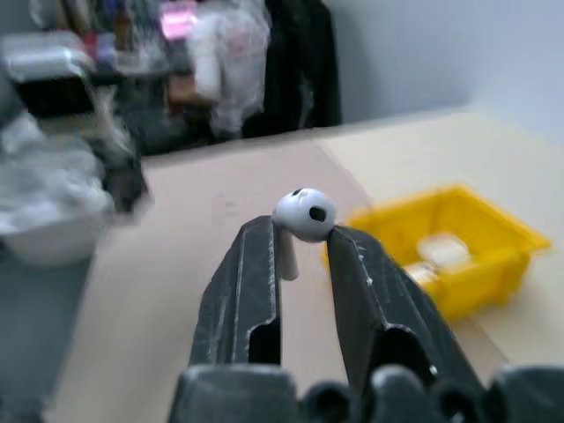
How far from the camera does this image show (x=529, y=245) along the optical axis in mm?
283

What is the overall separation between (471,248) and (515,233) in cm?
5.2

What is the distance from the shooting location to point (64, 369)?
0.290m

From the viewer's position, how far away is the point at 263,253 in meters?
0.072

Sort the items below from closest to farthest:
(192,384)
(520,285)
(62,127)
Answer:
1. (192,384)
2. (62,127)
3. (520,285)

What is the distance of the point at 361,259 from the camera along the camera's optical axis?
72mm

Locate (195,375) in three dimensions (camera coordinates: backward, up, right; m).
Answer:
(-0.047, -0.023, -0.011)

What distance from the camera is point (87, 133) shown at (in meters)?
0.220

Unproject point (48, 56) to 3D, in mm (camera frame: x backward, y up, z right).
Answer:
(-196, 88, -131)

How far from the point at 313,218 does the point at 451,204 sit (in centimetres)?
31.2

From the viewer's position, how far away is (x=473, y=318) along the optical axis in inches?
11.55

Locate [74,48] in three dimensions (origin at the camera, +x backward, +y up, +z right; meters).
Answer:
(-0.205, 0.097, -0.120)

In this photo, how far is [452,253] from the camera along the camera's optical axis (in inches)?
12.75

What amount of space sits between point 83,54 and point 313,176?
38.8 cm

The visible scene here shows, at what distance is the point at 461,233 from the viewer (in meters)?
0.354

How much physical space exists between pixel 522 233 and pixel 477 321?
8.3 centimetres

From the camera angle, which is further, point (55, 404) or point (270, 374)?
point (55, 404)

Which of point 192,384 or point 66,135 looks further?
point 66,135

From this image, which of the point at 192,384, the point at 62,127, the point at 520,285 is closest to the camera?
the point at 192,384

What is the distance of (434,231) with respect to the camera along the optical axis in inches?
14.42

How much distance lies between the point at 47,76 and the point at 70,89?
13 mm

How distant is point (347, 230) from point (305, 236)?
0.039 feet

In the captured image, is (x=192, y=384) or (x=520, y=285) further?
(x=520, y=285)
